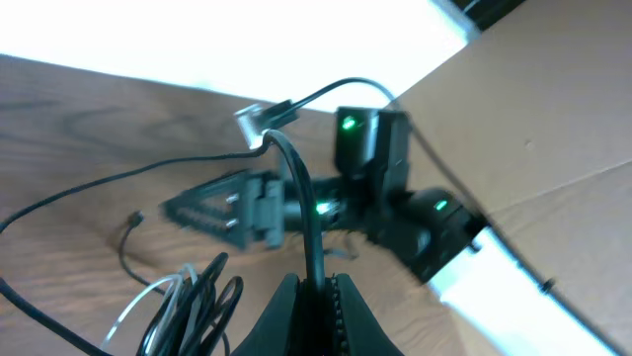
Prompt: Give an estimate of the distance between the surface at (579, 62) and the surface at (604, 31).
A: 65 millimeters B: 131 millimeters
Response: A

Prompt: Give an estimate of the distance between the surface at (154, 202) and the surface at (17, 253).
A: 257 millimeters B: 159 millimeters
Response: B

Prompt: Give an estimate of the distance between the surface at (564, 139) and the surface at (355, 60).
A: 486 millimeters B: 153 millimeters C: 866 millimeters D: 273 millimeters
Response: A

